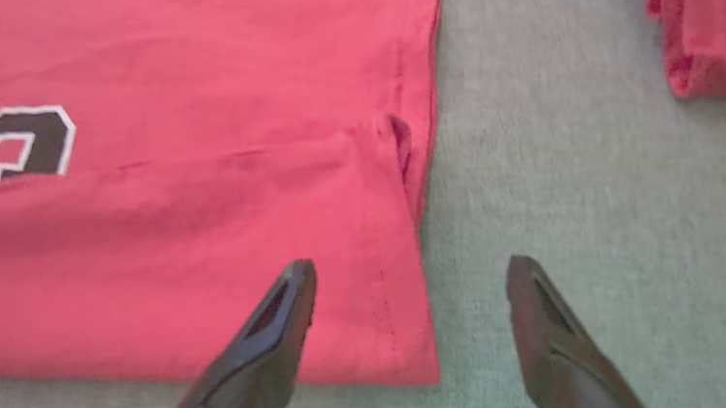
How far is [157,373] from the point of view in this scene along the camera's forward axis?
0.155 metres

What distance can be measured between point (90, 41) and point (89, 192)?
92 millimetres

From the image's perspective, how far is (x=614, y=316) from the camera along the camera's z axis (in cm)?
14.0

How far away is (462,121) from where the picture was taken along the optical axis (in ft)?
0.587

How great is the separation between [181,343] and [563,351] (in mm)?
123

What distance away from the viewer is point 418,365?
13.6 centimetres

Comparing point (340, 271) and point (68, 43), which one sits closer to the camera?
point (340, 271)

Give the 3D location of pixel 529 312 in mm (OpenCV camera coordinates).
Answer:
(31, 20, 85)

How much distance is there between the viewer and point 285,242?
16.2cm

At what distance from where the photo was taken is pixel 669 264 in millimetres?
144

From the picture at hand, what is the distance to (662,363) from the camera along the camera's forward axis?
132 millimetres

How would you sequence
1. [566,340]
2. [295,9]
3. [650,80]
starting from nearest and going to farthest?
1. [566,340]
2. [650,80]
3. [295,9]

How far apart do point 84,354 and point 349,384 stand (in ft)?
0.291

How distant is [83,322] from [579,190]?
0.572ft

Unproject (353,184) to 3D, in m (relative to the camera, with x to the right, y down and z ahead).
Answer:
(-0.003, -0.006, 0.161)

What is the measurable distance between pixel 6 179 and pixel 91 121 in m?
0.038

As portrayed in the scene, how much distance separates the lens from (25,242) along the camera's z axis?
0.181 metres

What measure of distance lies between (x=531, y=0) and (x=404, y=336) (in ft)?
0.511

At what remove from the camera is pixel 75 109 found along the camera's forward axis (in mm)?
209

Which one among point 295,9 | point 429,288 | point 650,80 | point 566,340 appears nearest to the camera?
point 566,340

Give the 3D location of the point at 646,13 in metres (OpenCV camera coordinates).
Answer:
(0.112, -0.076, 0.183)

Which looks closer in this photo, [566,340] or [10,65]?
[566,340]

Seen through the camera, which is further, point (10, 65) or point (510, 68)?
point (10, 65)
